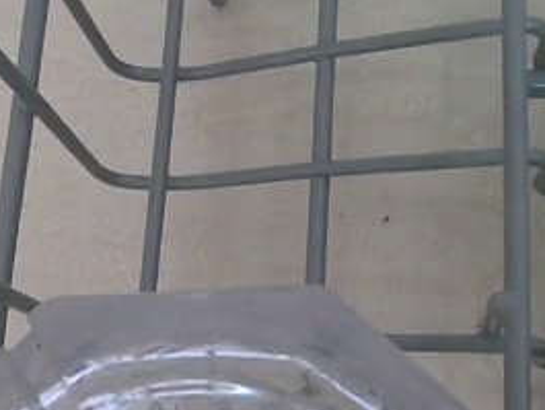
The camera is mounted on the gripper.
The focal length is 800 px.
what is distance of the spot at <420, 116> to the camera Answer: around 9.2 inches
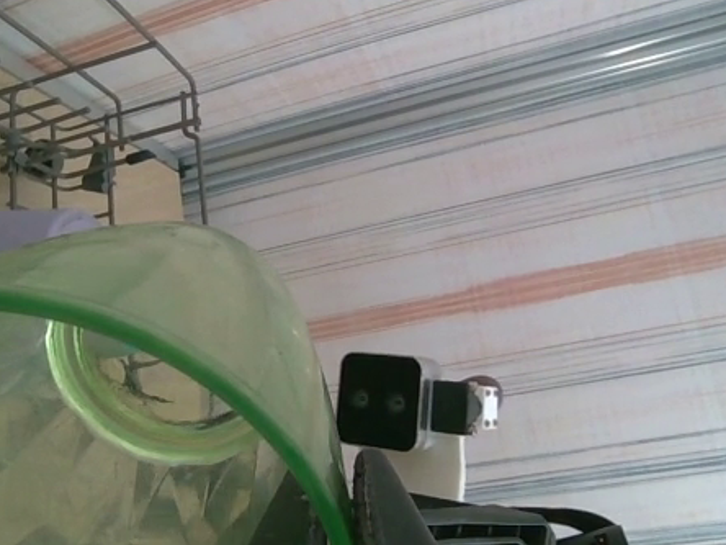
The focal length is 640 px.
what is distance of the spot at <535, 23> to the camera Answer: around 27.8 inches
